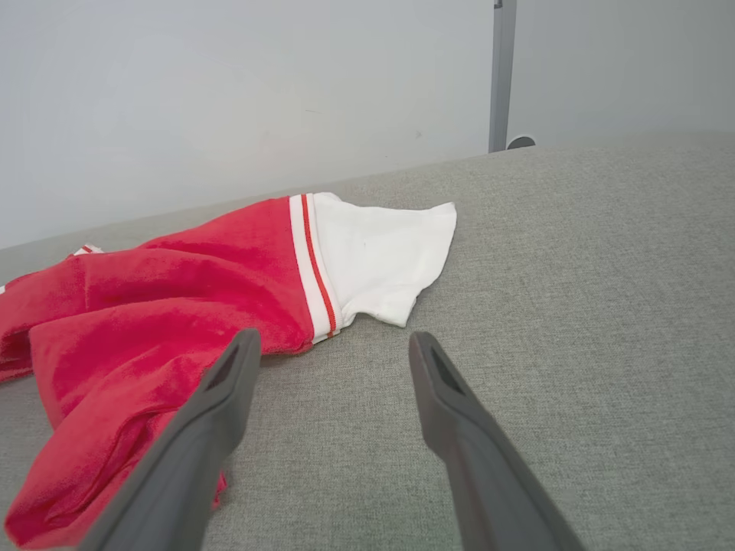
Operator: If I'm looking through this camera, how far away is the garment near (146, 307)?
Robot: Around 20.9 cm.
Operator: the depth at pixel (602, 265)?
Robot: I'd estimate 24.8 cm.
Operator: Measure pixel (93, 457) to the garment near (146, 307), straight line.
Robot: approx 8.7 cm
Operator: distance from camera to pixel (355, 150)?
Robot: 60.6 cm, roughly.
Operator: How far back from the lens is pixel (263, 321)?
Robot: Depth: 22.1 cm.
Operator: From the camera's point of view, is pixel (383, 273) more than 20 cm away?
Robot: Yes.
